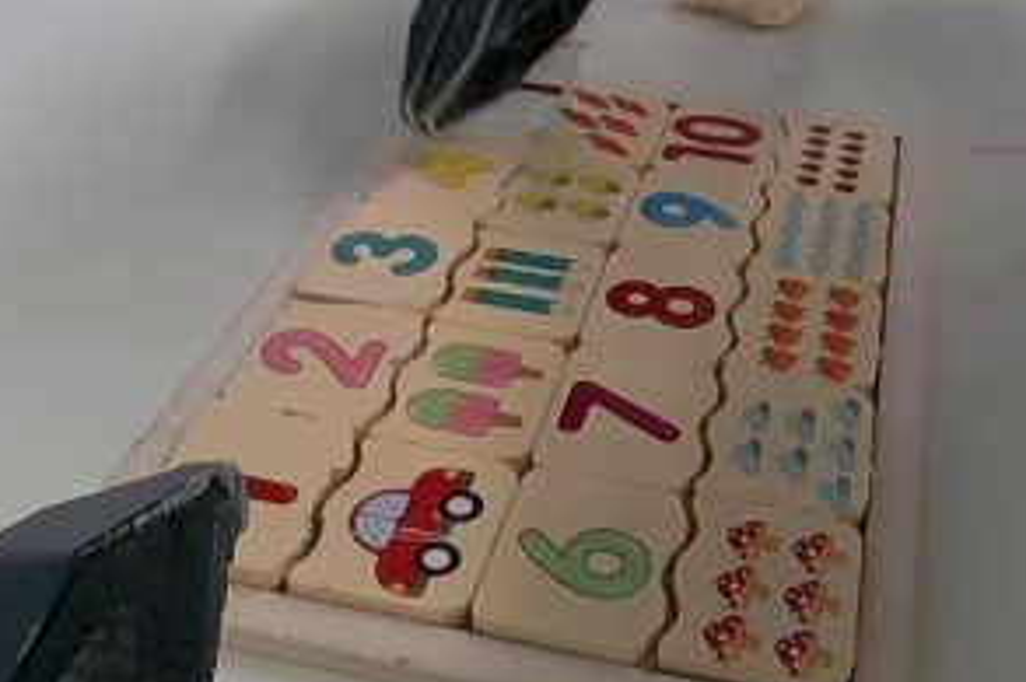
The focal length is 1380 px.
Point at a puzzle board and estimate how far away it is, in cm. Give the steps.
Position in the image: (565, 414)
Endpoints: (235, 322), (916, 466)
Span in pixels = sqrt((916 - 235)**2 + (466 - 322)**2) = 696 px
Actual span ~ 12.8 cm
Distance = focal length * actual span / span in pixels = 1380 * 12.8 / 696 = 25.4 cm
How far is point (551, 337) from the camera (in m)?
0.260
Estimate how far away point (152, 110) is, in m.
0.332
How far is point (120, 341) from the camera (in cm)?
25.4
